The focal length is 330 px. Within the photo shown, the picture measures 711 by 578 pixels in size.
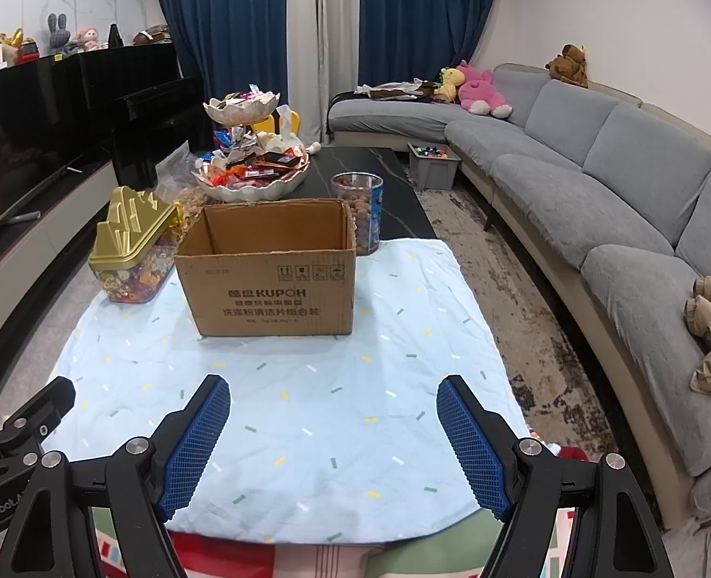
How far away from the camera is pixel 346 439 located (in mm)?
361

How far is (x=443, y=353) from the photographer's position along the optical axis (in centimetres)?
46.5

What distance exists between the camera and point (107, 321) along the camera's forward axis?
1.562ft

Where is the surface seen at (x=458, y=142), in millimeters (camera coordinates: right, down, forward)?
(593, -823, 1685)

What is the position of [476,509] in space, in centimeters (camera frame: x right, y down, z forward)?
(13.2, 23.2, 27.6)

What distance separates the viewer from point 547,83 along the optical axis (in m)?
1.643

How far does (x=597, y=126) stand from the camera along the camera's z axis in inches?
49.26

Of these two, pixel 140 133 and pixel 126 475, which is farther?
pixel 140 133

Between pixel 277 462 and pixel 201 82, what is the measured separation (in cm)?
295.6

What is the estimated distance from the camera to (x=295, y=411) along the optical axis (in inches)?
15.27

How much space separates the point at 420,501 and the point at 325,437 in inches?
5.34

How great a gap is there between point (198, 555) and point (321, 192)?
33.57 inches

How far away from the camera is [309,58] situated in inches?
85.93

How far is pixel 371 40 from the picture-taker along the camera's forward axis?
218.0cm

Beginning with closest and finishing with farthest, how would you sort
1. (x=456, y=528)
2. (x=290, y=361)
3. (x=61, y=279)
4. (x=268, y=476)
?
(x=456, y=528)
(x=268, y=476)
(x=290, y=361)
(x=61, y=279)

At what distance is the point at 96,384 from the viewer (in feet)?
1.236

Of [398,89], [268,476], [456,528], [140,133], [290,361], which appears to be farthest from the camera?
[398,89]

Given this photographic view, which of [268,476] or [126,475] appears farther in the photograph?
[268,476]

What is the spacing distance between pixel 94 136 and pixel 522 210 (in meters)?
2.269

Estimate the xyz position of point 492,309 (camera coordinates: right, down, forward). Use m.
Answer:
(0.498, 0.075, 1.127)

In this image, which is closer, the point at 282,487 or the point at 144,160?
the point at 282,487

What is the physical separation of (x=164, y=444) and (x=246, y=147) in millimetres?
1147

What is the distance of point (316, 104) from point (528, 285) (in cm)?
219.1
